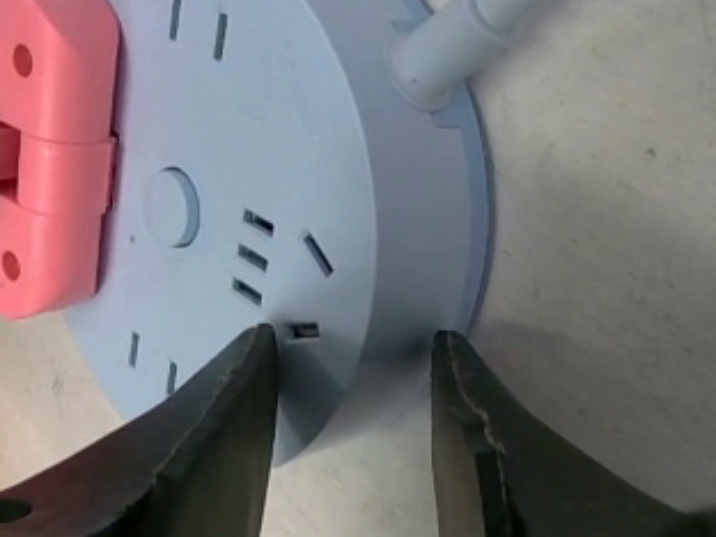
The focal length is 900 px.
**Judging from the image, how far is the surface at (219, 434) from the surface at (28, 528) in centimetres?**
3.2

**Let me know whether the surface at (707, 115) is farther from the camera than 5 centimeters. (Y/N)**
Y

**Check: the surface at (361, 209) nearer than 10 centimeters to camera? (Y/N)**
N

